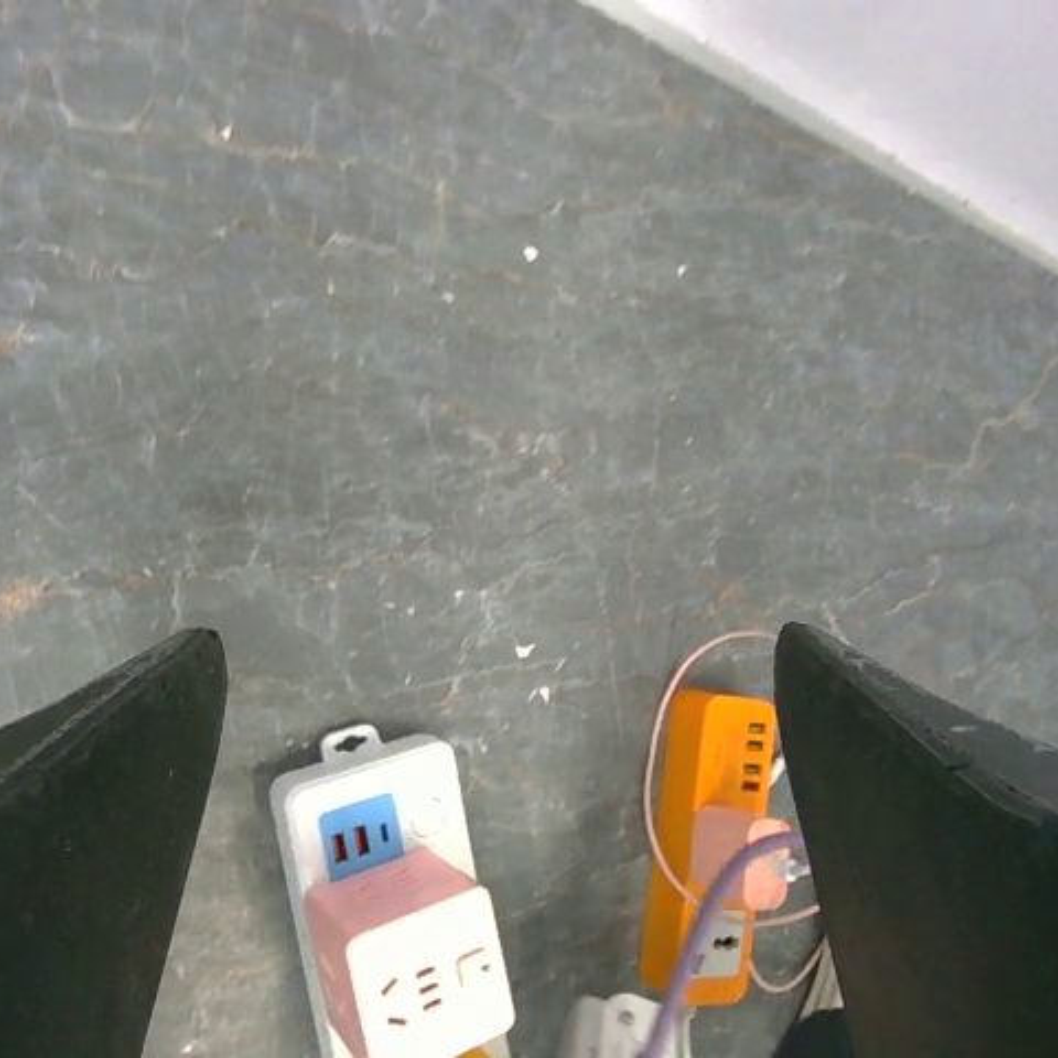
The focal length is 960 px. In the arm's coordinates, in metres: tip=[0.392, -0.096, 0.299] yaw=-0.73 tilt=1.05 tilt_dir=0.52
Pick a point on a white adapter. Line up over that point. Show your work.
White adapter: pixel (366, 805)
Where the gripper would land: (179, 633)
Gap right in the image ≈ 0.070 m
Gap up in the image ≈ -0.072 m
Image right, in the arm's axes = (cos(yaw), sin(yaw)) = (cos(-0.73), sin(-0.73)) = (0.745, -0.667)
Image up, in the arm's axes = (-sin(yaw), cos(yaw)) = (0.667, 0.745)
Move = gap right × image right + gap up × image up = 0.070 × (0.745, -0.667) + (-0.072) × (0.667, 0.745) = (0.004, -0.100) m
Target = tip + move = (0.392, -0.096) + (0.004, -0.100) = (0.396, -0.196) m
Distance to move = √(0.004² + (-0.100)²) = 0.100 m
Already lined up (within 0.02 m)? 0.100 ≥ 0.02, so no
